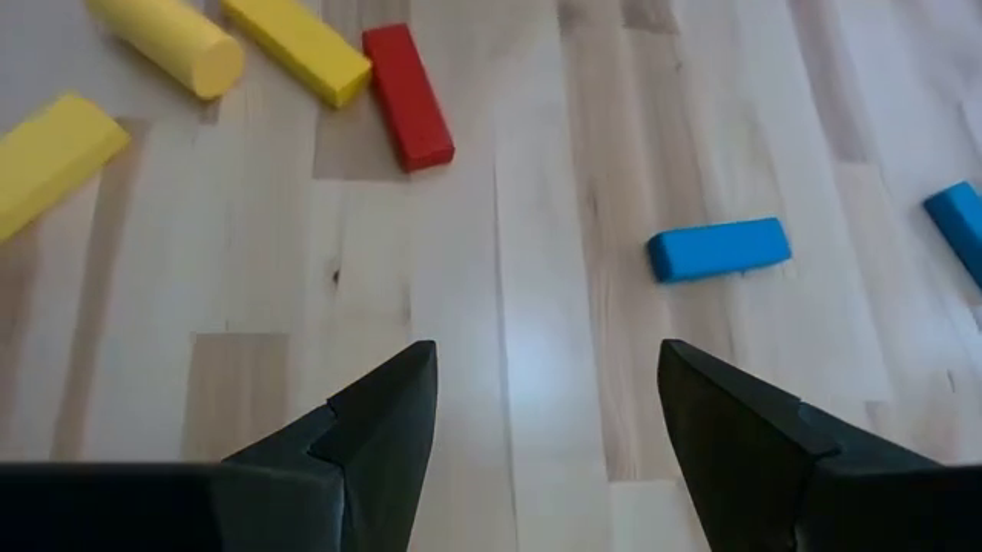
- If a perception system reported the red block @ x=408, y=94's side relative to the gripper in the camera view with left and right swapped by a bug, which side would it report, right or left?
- Right.
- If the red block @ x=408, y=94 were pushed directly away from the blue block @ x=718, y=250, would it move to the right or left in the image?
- Left.
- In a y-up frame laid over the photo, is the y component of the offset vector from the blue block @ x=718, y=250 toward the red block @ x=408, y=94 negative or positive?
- Positive.
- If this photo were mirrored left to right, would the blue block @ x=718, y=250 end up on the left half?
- Yes.
